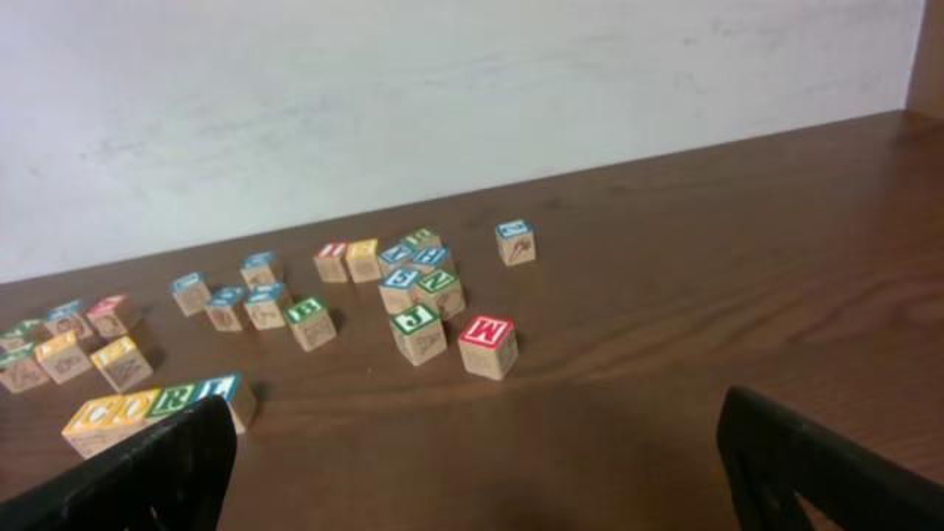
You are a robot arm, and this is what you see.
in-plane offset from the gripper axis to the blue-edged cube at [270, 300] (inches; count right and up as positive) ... (-7.0, -5.3)
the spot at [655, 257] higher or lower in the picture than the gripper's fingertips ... higher
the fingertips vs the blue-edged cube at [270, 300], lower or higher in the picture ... lower
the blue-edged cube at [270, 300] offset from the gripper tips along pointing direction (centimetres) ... 29.9
